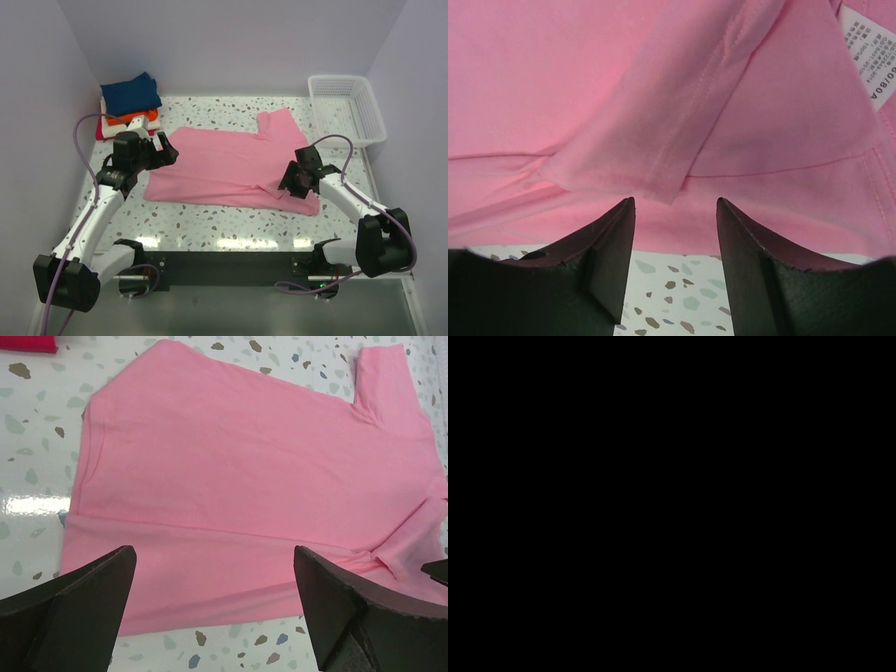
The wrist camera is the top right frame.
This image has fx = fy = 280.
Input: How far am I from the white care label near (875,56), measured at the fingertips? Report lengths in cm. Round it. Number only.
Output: 12
